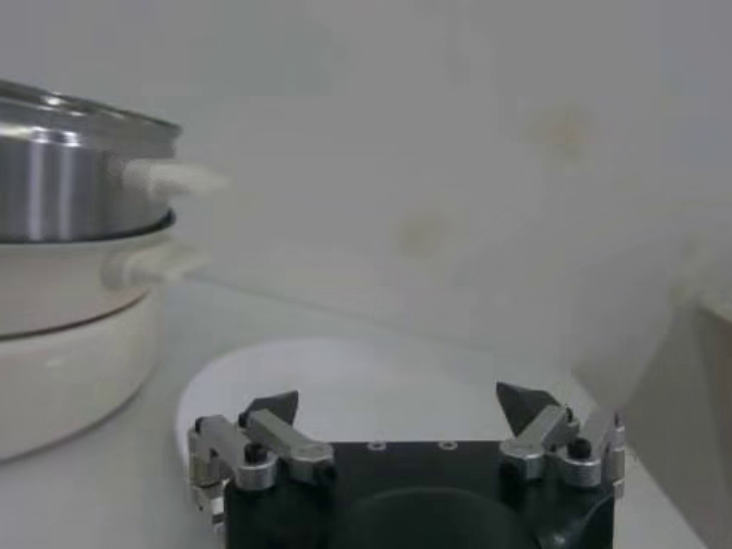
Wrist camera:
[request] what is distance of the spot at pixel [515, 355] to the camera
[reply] Approximately 72.8 centimeters.
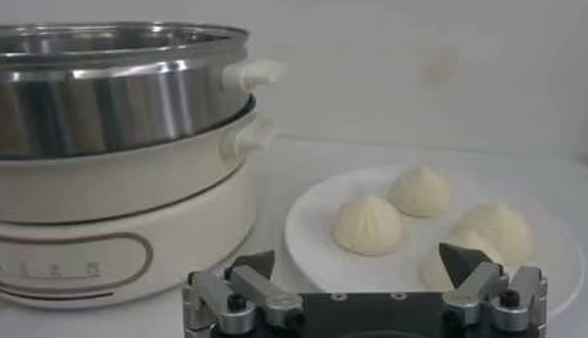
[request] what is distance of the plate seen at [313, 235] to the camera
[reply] Approximately 46.6 centimeters.
